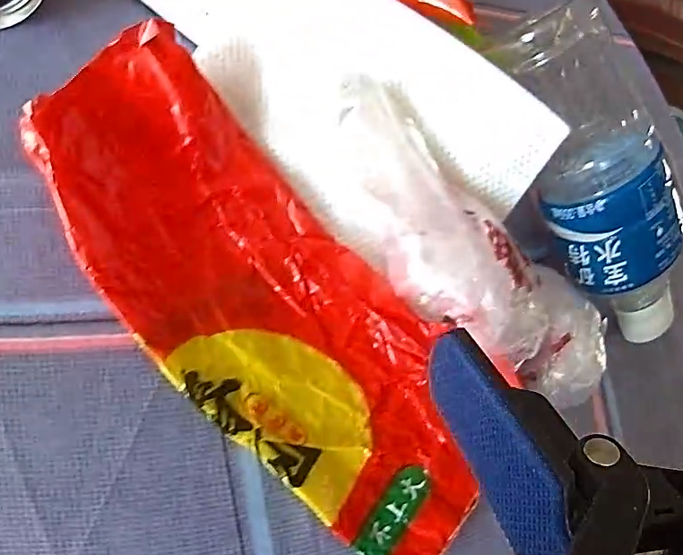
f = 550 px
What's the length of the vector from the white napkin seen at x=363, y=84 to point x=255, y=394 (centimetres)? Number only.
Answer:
10.7
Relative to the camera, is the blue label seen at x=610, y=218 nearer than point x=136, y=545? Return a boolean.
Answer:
False
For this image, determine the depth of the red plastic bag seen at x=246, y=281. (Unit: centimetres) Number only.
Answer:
17.5
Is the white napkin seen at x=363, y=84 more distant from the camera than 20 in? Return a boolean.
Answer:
False
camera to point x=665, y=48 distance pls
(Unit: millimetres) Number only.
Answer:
853
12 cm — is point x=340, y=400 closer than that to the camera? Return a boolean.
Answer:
False
